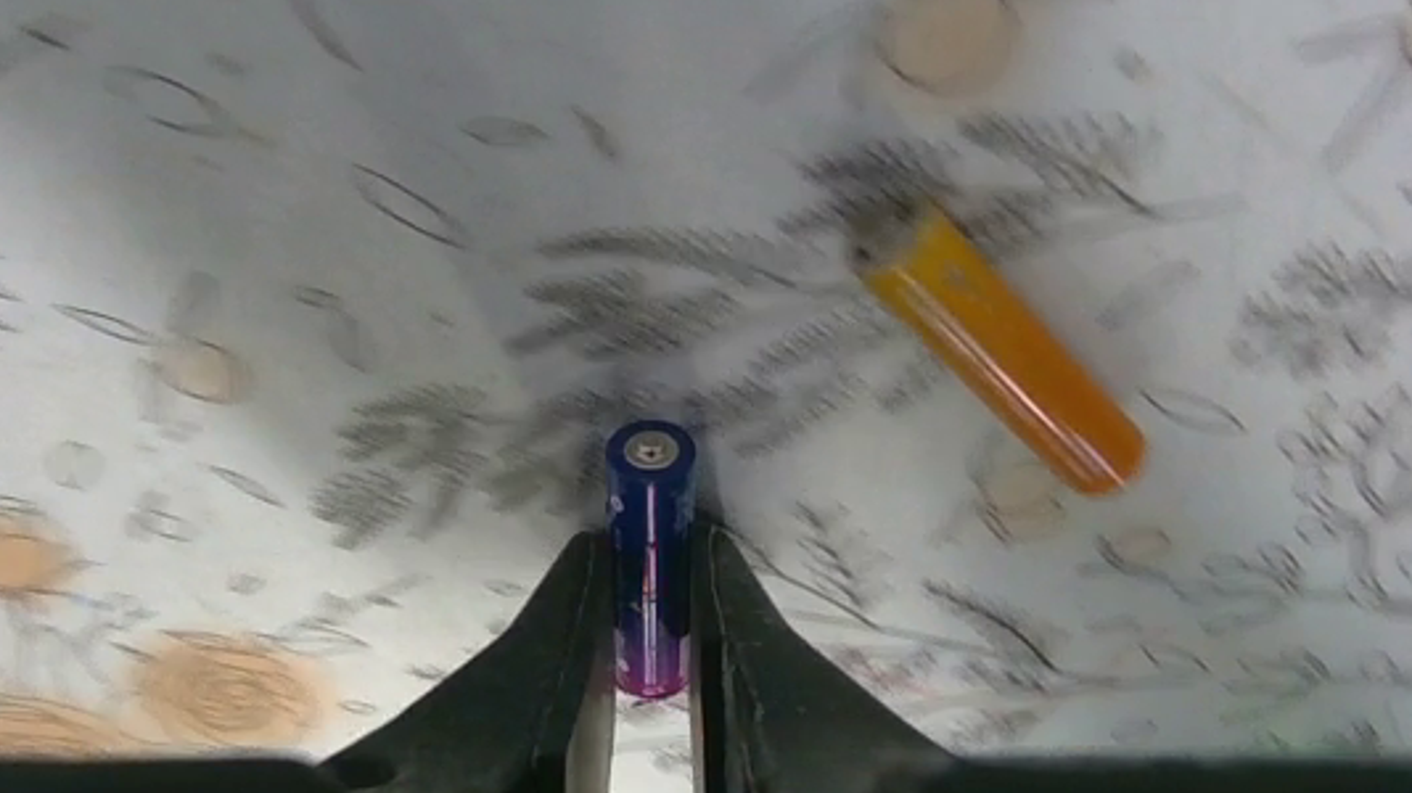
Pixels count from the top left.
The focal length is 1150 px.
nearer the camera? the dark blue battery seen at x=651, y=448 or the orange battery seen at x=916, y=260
orange battery
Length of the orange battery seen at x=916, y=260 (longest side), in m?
0.041
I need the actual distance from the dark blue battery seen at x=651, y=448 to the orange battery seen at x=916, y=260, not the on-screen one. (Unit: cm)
3.8
